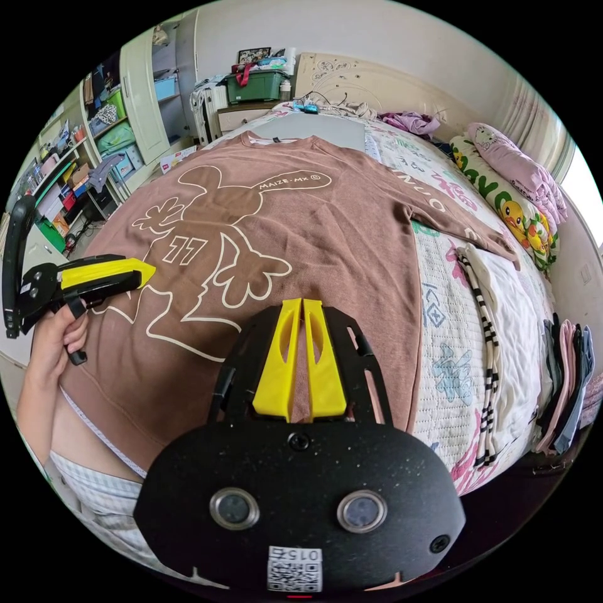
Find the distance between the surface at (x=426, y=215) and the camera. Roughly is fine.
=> Measured from the camera, the surface at (x=426, y=215) is 14 inches away.
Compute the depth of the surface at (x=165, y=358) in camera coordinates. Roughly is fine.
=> The surface at (x=165, y=358) is at a depth of 7 inches.
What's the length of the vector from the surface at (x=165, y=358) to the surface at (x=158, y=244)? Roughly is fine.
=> As the crow flies, the surface at (x=165, y=358) to the surface at (x=158, y=244) is 9 inches.
